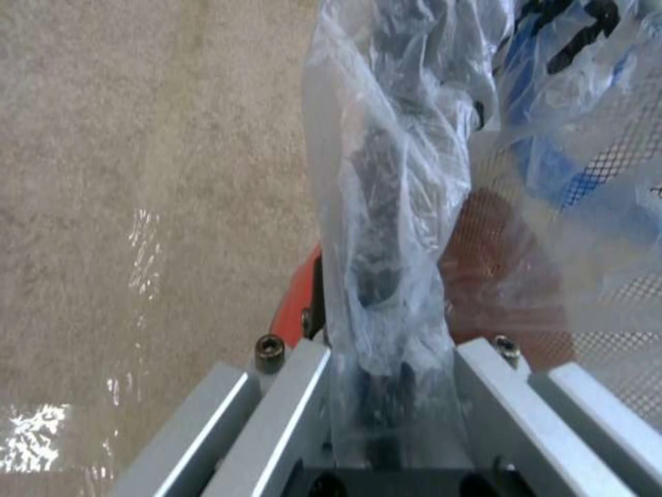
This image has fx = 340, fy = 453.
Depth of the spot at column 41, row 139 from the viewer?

38.6 centimetres

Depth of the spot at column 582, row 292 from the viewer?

18.6 centimetres

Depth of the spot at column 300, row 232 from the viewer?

49.8 centimetres

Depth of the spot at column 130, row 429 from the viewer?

33.3 centimetres

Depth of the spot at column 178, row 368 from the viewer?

36.8 centimetres

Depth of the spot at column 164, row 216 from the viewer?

41.9 centimetres

